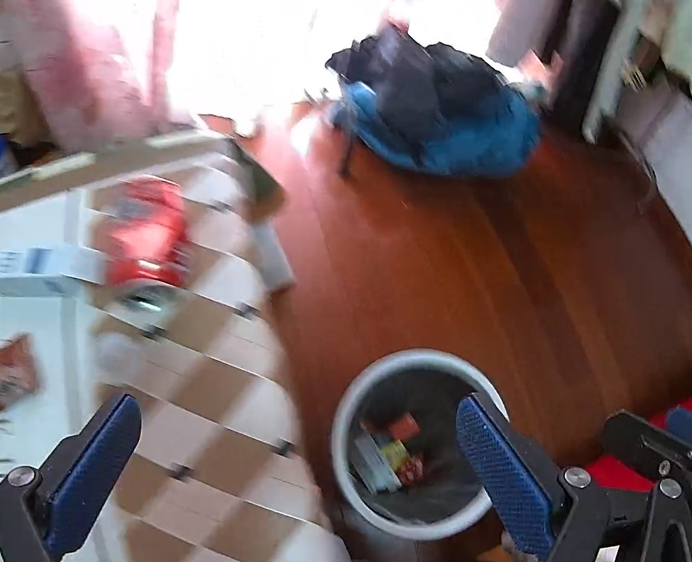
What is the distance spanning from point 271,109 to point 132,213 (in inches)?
39.53

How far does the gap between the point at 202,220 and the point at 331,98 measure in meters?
1.014

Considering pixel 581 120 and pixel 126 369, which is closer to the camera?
pixel 126 369

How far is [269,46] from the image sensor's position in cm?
93.3

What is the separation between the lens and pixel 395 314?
85.4 centimetres

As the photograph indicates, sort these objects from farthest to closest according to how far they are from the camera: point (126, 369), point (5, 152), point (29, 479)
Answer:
point (5, 152), point (126, 369), point (29, 479)

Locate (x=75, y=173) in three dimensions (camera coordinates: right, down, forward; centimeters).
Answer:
(-32.0, -13.2, 36.7)

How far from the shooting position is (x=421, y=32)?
1011 mm

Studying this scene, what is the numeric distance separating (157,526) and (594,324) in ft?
3.727

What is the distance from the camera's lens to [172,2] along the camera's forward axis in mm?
642

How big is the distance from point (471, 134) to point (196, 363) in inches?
36.67

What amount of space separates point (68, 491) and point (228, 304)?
273 mm

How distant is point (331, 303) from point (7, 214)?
2.120ft

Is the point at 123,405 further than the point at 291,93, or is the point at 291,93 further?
the point at 291,93

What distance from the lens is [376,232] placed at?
96.0 cm

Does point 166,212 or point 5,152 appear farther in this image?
point 5,152

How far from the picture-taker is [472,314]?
891 millimetres

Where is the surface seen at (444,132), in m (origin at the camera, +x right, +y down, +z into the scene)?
(0.261, -0.379, 0.926)

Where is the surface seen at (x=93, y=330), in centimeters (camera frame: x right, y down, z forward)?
(-21.9, 4.5, 28.5)

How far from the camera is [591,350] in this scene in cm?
90.8

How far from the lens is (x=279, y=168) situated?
40.11 inches

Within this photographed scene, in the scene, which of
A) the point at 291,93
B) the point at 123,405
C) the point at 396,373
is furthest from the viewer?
the point at 291,93

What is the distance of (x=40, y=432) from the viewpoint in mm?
229
